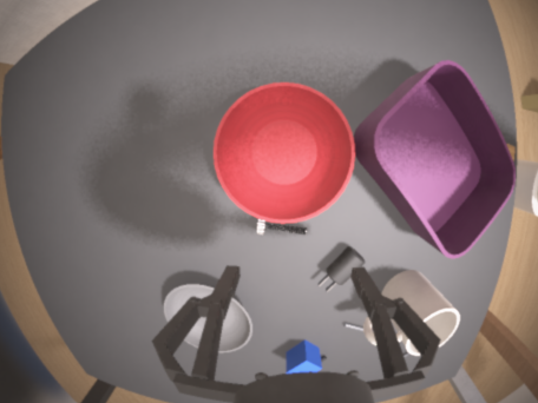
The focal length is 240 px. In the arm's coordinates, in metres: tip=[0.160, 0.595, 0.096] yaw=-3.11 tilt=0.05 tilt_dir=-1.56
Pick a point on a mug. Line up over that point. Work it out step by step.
Mug: at (422, 304)
Where the gripper would land: (293, 237)
Offset right in the image ≈ 0.134 m
Offset up in the image ≈ -0.051 m
Image right, in the arm's axes = (cos(yaw), sin(yaw)) = (cos(-3.11), sin(-3.11)) = (-1.000, -0.032)
Image up, in the arm's axes = (-sin(yaw), cos(yaw)) = (0.032, -1.000)
Move = offset right × image right + offset up × image up = 0.134 × (-1.000, -0.032) + (-0.051) × (0.032, -1.000) = (-0.136, 0.047) m
New position = tip + move = (0.160, 0.595) + (-0.136, 0.047) = (0.024, 0.642) m
Length of the move = √((-0.136)² + 0.047²) = 0.144 m
Lined up already (within 0.02 m)? 0.144 ≥ 0.02, so no
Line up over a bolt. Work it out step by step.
Bolt: at (280, 226)
Where the gripper would land: (293, 237)
Offset right in the image ≈ -0.014 m
Offset up in the image ≈ 0.016 m
Image right, in the arm's axes = (cos(yaw), sin(yaw)) = (cos(-3.11), sin(-3.11)) = (-1.000, -0.032)
Image up, in the arm's axes = (-sin(yaw), cos(yaw)) = (0.032, -1.000)
Move = offset right × image right + offset up × image up = -0.014 × (-1.000, -0.032) + 0.016 × (0.032, -1.000) = (0.015, -0.016) m
New position = tip + move = (0.160, 0.595) + (0.015, -0.016) = (0.175, 0.579) m
Length of the move = √(0.015² + (-0.016)²) = 0.022 m
Lined up already (within 0.02 m)? 0.022 ≥ 0.02, so no
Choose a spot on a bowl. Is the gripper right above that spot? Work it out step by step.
Bowl: at (283, 152)
Where the gripper would land: (293, 237)
Offset right in the image ≈ -0.012 m
Offset up in the image ≈ 0.090 m
Image right, in the arm's axes = (cos(yaw), sin(yaw)) = (cos(-3.11), sin(-3.11)) = (-1.000, -0.032)
Image up, in the arm's axes = (-sin(yaw), cos(yaw)) = (0.032, -1.000)
Move = offset right × image right + offset up × image up = -0.012 × (-1.000, -0.032) + 0.090 × (0.032, -1.000) = (0.015, -0.090) m
New position = tip + move = (0.160, 0.595) + (0.015, -0.090) = (0.175, 0.505) m
Length of the move = √(0.015² + (-0.090)²) = 0.091 m
Lined up (within 0.02 m)? 0.091 ≥ 0.02, so no
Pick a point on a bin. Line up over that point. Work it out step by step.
Bin: at (439, 157)
Where the gripper would land: (293, 237)
Offset right in the image ≈ 0.168 m
Offset up in the image ≈ 0.095 m
Image right, in the arm's axes = (cos(yaw), sin(yaw)) = (cos(-3.11), sin(-3.11)) = (-1.000, -0.032)
Image up, in the arm's axes = (-sin(yaw), cos(yaw)) = (0.032, -1.000)
Move = offset right × image right + offset up × image up = 0.168 × (-1.000, -0.032) + 0.095 × (0.032, -1.000) = (-0.165, -0.100) m
New position = tip + move = (0.160, 0.595) + (-0.165, -0.100) = (-0.005, 0.495) m
Length of the move = √((-0.165)² + (-0.100)²) = 0.193 m
Lined up already (within 0.02 m)? 0.193 ≥ 0.02, so no
